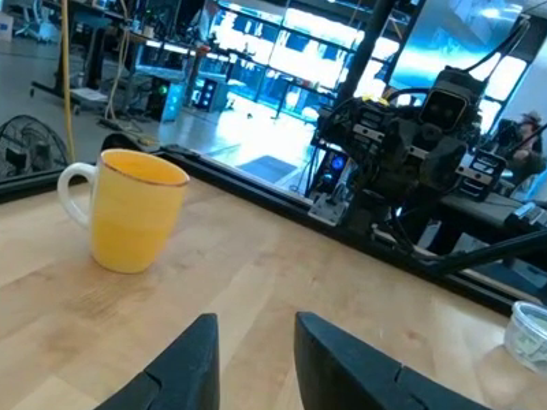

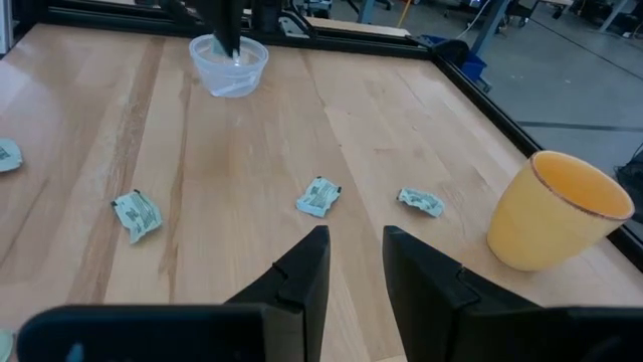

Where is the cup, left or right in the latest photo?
right
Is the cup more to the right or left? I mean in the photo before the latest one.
left
